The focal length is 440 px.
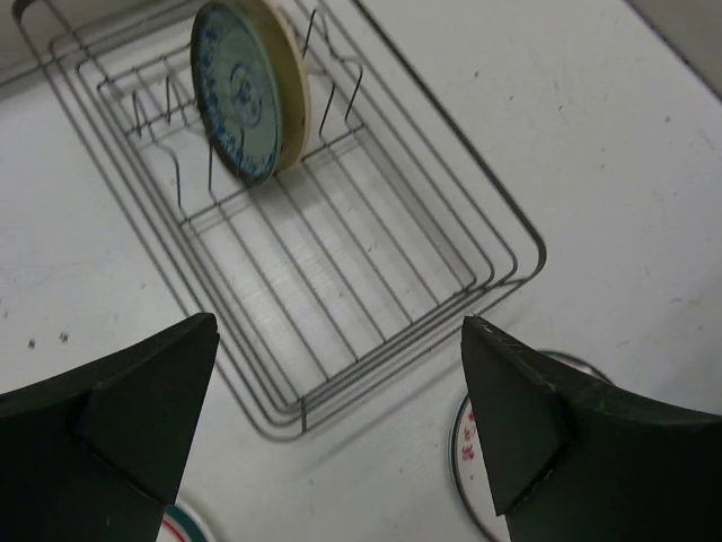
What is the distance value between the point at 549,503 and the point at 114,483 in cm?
8.5

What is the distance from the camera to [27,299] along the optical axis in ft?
1.302

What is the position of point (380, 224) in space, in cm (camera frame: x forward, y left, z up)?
(44.6, -2.8, 5.1)

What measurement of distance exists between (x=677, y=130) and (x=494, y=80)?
22.3cm

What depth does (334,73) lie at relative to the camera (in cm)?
48.6

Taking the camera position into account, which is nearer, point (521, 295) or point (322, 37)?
point (521, 295)

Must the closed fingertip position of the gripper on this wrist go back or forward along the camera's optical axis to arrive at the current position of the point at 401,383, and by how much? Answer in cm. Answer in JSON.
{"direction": "forward", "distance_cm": 26.0}

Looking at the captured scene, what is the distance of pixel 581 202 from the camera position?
1.557ft

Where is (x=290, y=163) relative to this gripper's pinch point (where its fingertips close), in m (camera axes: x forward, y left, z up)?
(0.243, 0.050, 0.116)

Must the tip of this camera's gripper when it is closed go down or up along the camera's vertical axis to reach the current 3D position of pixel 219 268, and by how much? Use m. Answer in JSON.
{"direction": "up", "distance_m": 0.024}

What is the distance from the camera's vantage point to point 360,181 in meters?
0.456

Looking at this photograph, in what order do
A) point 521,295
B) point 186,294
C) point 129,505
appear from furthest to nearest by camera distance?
point 521,295 → point 186,294 → point 129,505

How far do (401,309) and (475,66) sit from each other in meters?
0.301

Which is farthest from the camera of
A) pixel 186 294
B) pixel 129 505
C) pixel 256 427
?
pixel 186 294

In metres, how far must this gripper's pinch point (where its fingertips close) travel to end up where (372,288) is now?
0.281

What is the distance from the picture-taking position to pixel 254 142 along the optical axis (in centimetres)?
38.8

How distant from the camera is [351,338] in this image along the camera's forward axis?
0.415 m

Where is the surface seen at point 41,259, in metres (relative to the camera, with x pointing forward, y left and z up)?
(0.407, 0.289, 0.015)

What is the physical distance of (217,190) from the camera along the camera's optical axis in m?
0.440

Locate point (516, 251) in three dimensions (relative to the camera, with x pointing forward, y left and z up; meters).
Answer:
(0.453, -0.168, 0.025)

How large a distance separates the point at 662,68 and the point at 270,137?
496mm

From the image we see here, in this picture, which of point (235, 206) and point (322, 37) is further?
point (322, 37)

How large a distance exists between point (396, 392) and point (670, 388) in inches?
10.82

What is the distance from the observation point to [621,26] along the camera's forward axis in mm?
543

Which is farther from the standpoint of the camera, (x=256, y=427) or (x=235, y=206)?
(x=235, y=206)

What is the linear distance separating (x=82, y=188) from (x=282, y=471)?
329mm

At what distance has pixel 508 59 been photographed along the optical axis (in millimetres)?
514
